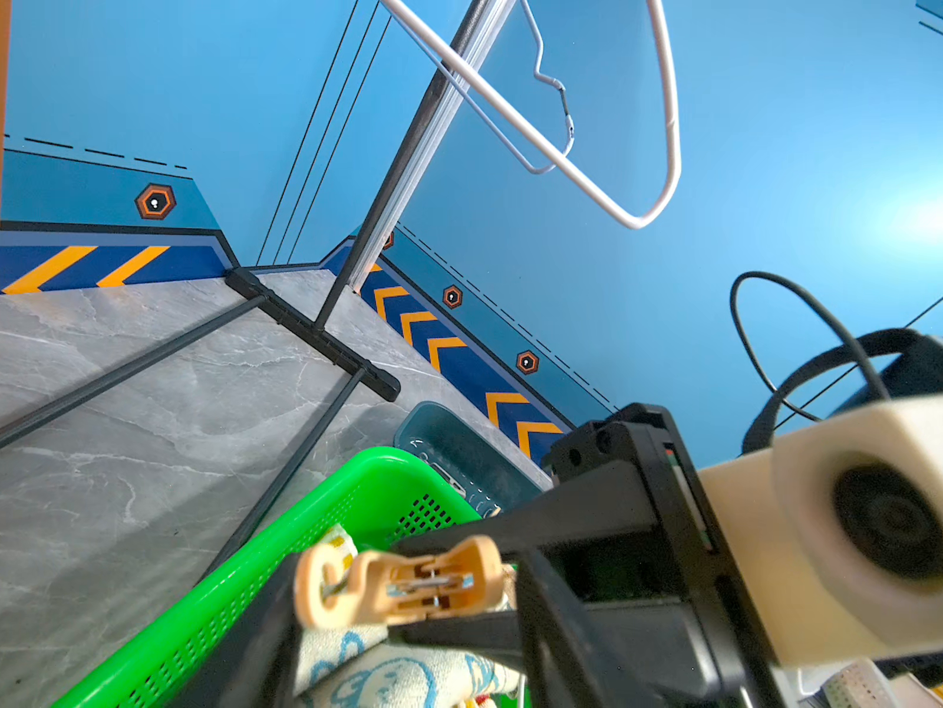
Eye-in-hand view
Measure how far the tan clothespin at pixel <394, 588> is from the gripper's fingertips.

0.6 centimetres

